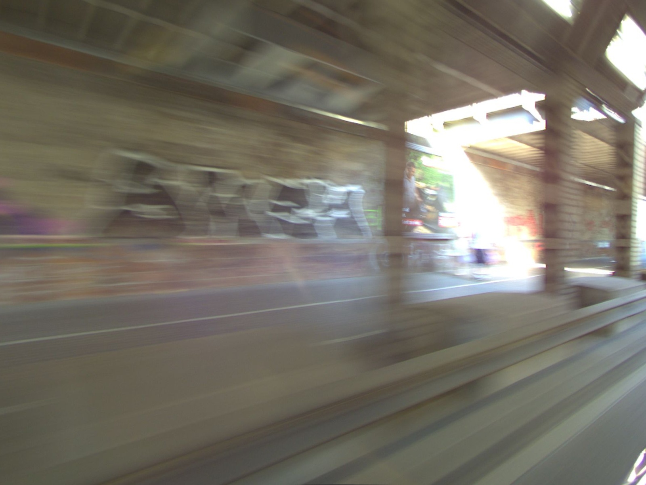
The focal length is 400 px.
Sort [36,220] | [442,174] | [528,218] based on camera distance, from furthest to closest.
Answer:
1. [528,218]
2. [442,174]
3. [36,220]

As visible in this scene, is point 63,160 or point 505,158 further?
point 505,158

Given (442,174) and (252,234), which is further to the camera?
(442,174)

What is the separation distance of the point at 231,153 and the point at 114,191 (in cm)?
249

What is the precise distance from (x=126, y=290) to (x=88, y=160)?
2329mm

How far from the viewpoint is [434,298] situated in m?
7.88

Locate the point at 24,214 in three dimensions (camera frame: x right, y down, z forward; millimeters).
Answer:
(-4876, -437, 6825)

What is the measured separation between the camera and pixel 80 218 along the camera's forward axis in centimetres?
729

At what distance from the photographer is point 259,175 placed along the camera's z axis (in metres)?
9.40

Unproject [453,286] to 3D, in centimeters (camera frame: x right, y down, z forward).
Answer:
(318, 103, 961)

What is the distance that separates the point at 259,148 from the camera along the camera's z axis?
9410 mm

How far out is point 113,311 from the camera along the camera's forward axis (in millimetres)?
6444

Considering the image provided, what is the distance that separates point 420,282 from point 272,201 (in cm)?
423

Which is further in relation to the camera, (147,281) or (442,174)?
(442,174)

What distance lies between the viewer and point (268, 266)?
9462 millimetres

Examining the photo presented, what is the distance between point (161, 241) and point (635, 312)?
27.2ft

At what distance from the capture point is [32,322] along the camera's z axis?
564cm

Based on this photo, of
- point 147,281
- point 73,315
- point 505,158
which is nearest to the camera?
point 73,315

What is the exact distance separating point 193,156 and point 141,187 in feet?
4.01

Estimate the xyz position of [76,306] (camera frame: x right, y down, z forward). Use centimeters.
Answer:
(-397, 100, 671)

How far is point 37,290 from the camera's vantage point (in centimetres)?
682

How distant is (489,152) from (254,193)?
1045 cm

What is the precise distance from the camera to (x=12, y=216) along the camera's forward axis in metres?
6.73
